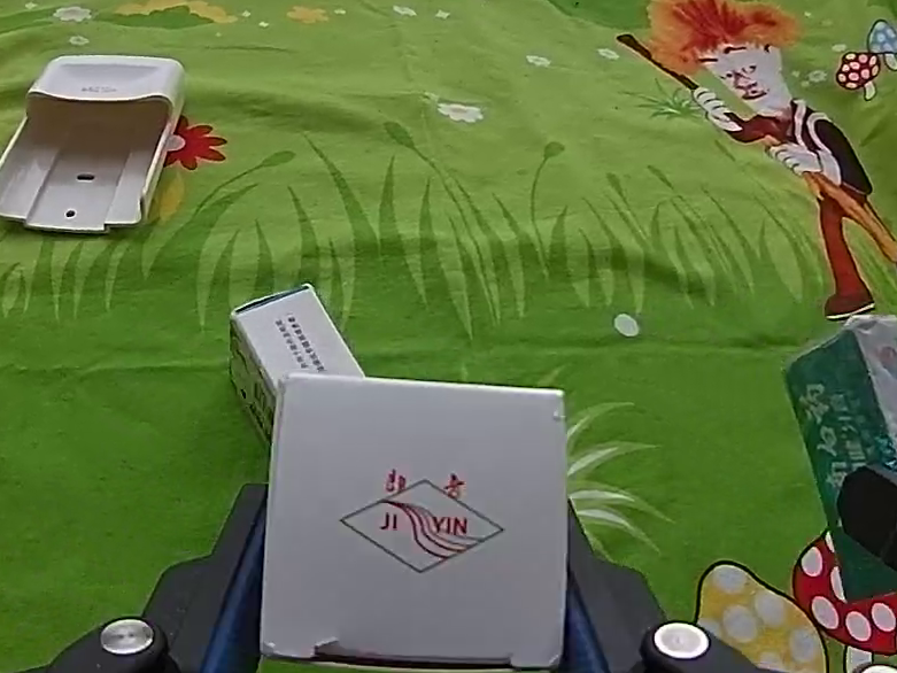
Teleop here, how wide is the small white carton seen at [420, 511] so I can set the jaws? 0.040 m
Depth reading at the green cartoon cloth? 0.345 m
